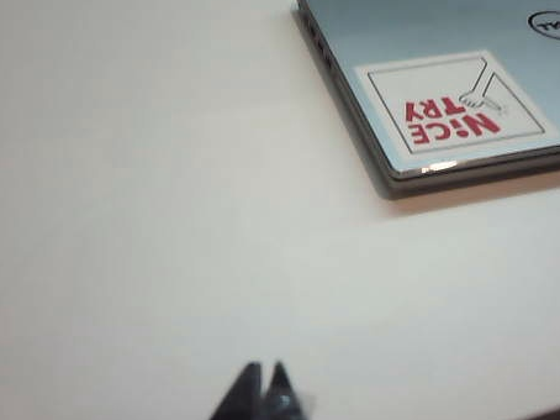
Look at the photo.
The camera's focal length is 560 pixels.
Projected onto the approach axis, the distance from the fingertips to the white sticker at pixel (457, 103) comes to 232 millimeters.
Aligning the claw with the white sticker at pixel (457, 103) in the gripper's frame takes 85 millimeters to the right and 48 millimeters down.
